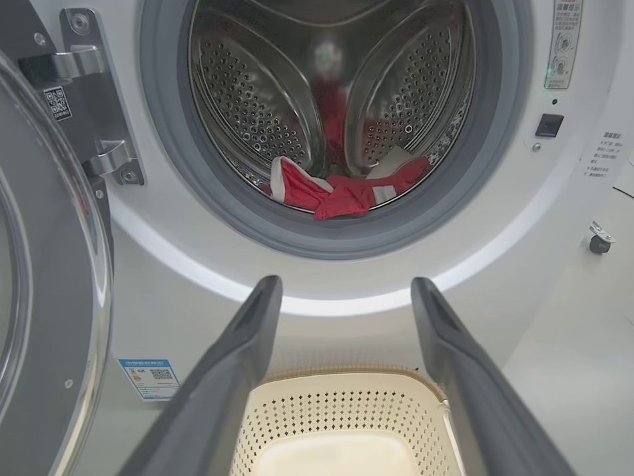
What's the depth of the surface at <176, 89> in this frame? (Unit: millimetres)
261 millimetres
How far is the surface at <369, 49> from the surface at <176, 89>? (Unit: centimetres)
34.7 centimetres
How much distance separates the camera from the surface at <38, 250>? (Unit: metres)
0.199 metres
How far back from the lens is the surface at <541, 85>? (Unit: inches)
9.8 inches
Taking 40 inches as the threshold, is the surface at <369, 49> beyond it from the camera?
no
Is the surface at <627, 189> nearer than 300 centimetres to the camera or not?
yes
